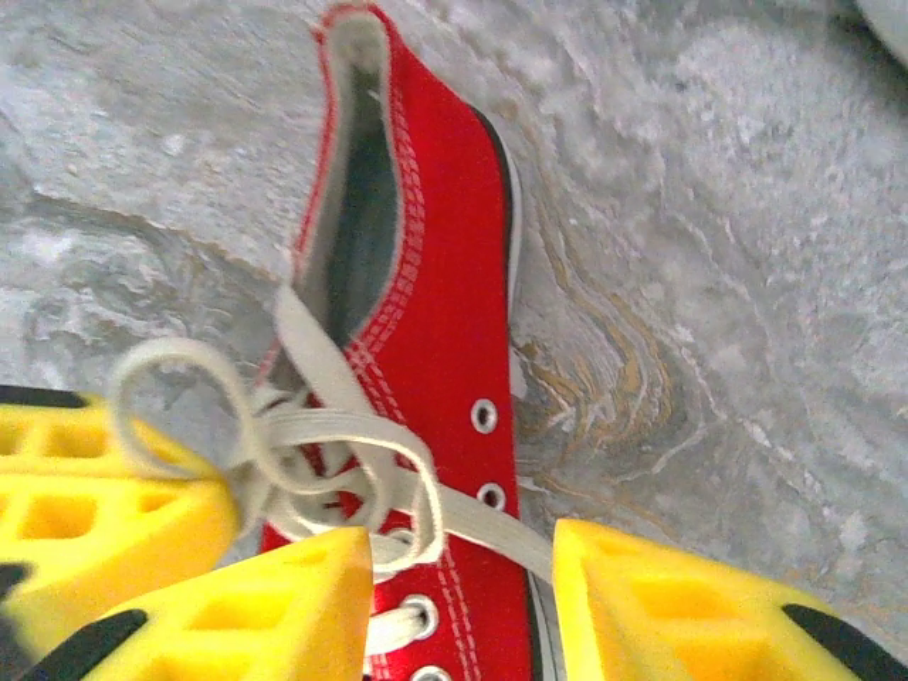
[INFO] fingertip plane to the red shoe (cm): 5.7
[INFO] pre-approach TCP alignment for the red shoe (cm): 1.2 left, 3.9 up
